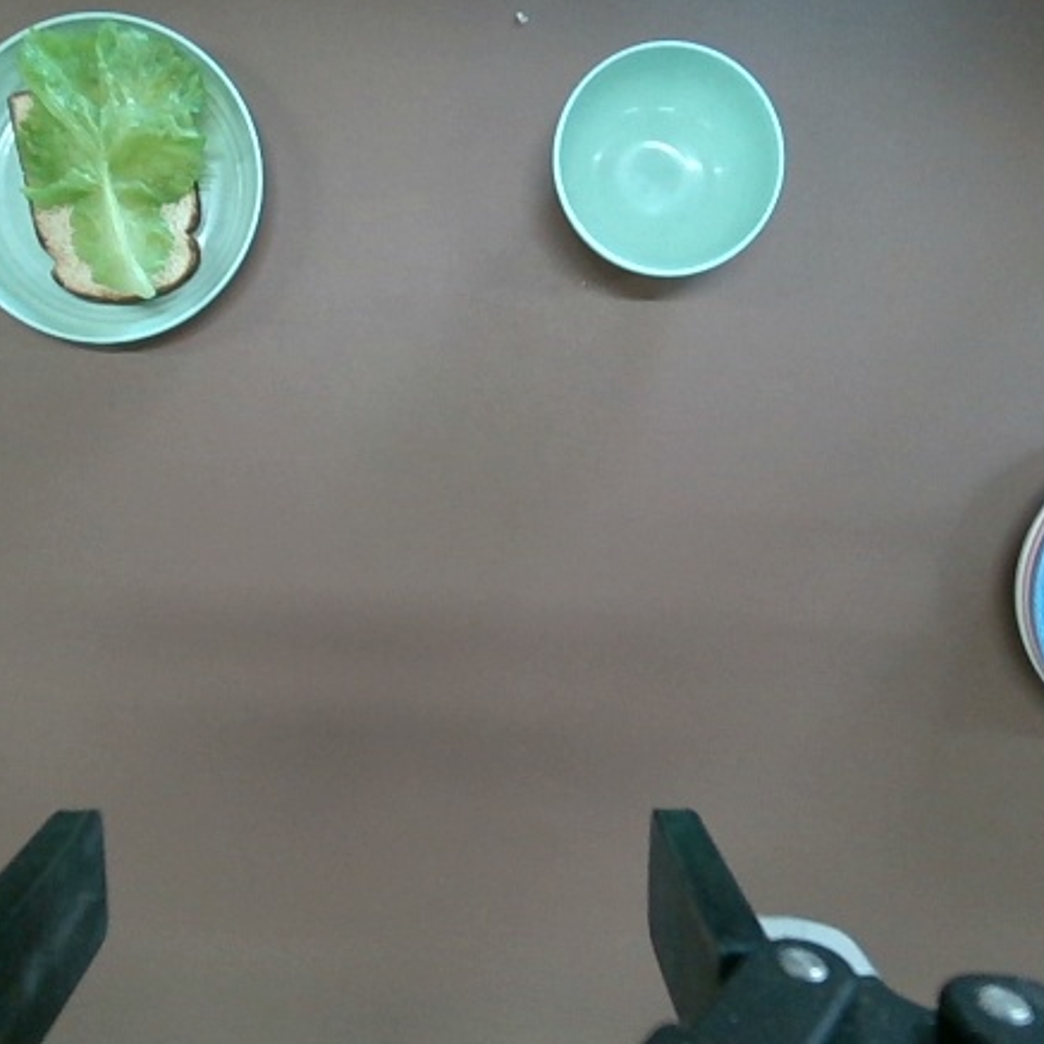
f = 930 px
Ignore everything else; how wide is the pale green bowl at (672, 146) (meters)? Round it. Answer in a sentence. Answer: The estimated width of the pale green bowl at (672, 146) is 0.13 metres.
